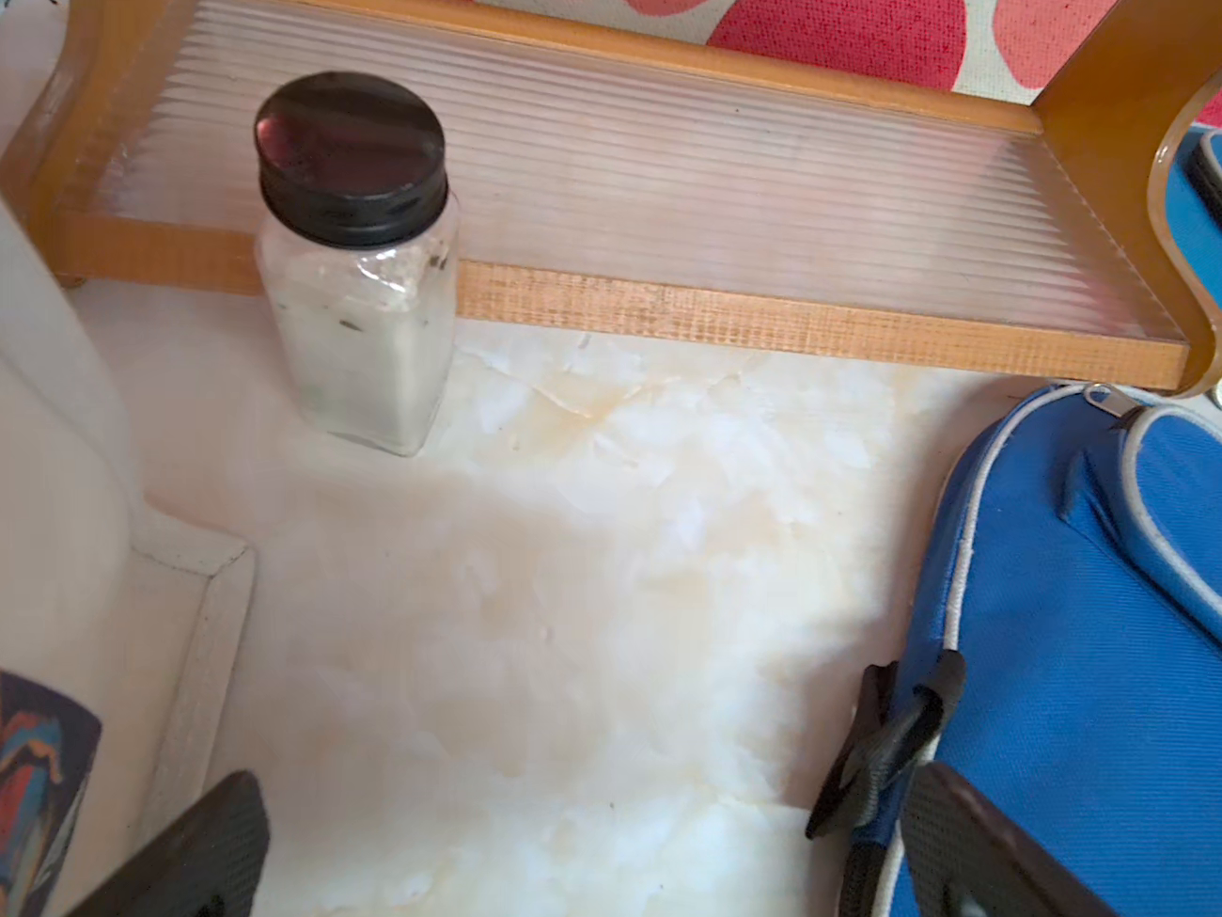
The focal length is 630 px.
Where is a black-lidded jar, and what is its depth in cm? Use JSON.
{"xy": [357, 260], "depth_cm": 14.7}
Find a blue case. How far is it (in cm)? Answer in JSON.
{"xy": [1198, 718], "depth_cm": 18.6}
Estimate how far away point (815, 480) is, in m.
0.250
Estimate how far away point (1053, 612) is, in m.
0.200
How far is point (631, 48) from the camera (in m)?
0.331
